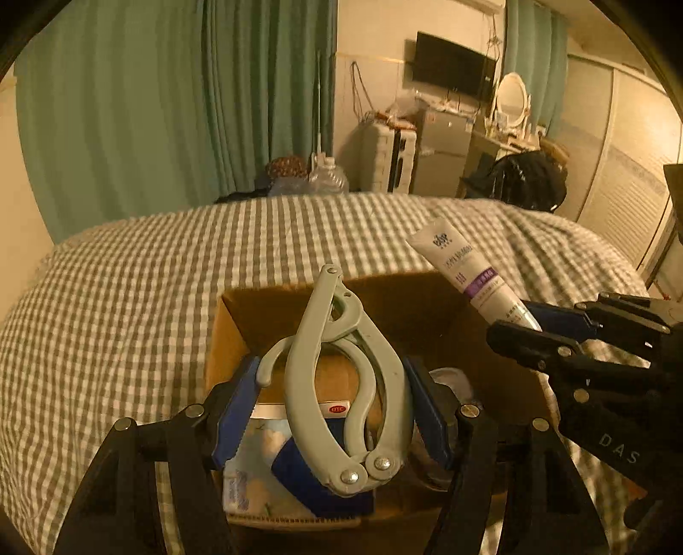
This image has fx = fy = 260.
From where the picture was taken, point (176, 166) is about 102 cm away.
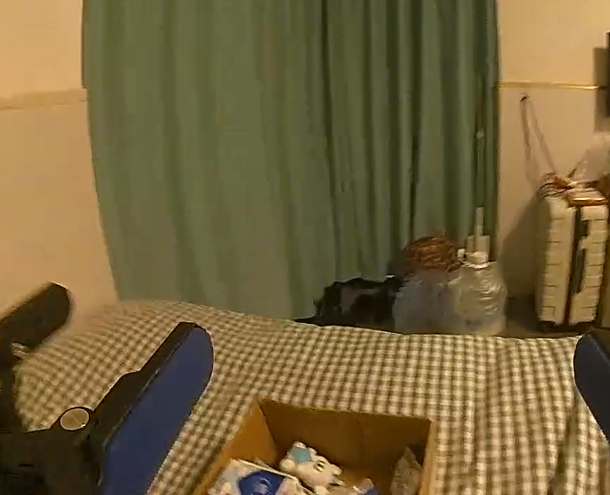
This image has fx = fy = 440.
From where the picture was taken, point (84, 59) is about 84 cm away.
